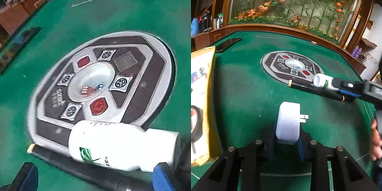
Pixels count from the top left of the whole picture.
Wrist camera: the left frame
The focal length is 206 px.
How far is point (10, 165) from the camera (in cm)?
22.2
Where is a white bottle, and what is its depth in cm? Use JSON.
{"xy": [120, 150], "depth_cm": 13.1}
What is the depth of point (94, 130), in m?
0.15
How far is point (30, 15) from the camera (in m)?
0.60
